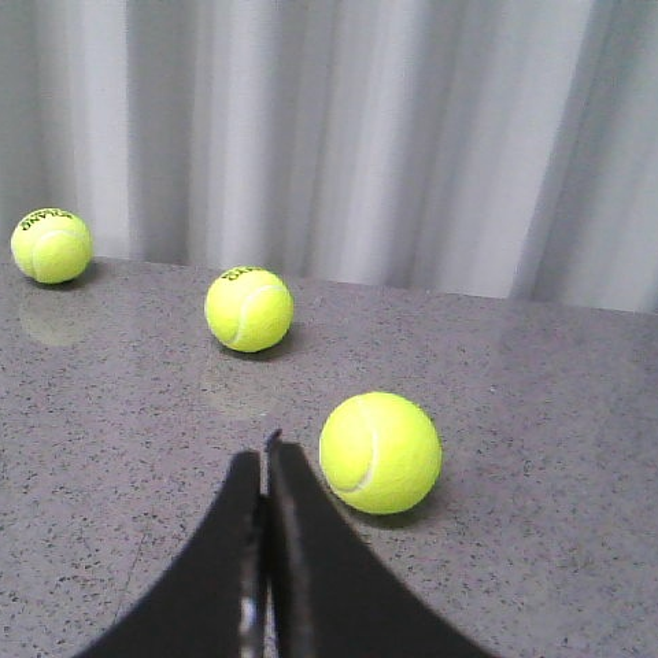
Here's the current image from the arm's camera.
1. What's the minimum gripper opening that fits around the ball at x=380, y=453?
6.6 centimetres
